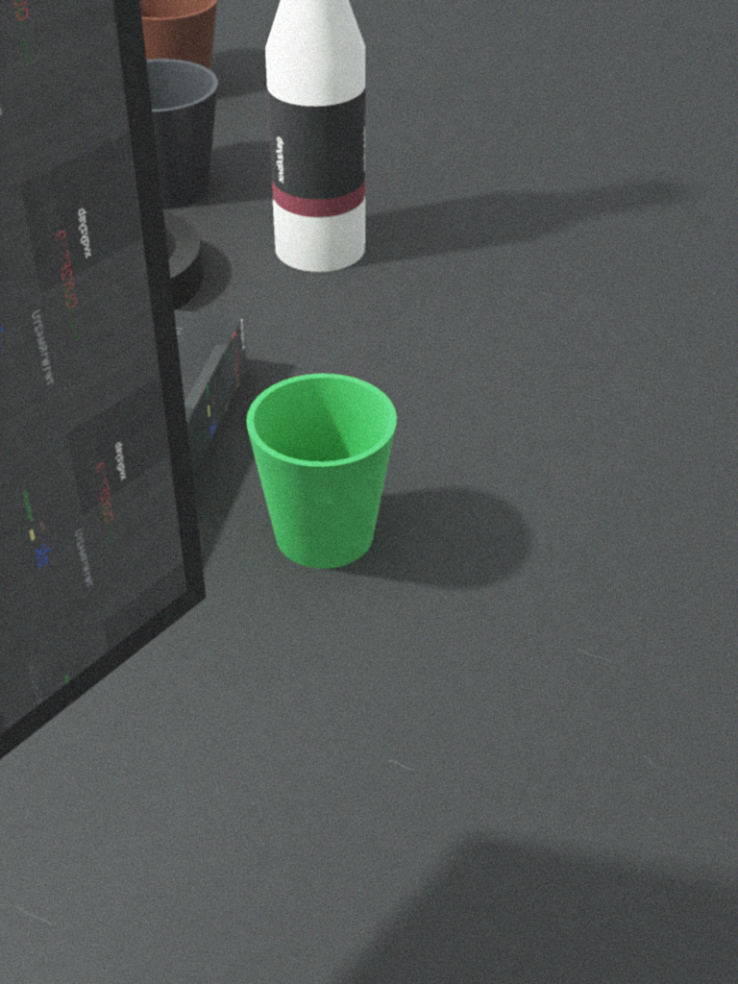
Operator: Please report the distance between the lens and point (278, 407). Report lengths in mm.
Robot: 644 millimeters
Operator: If I'm looking through this camera, how far away is point (702, 748) in mm?
Robot: 571 millimeters
Operator: Is the cup located at (329, 493) more distant from the camera than 270 millimeters? Reply YES or NO.
Robot: YES
Operator: Checking: how far is point (69, 378) from my camera right now in mm?
Robot: 367 millimeters
Operator: Point (202, 315) is how far from the camera in mm?
Robot: 756 millimeters
Operator: Range to point (172, 909) in mm?
Robot: 511 millimeters
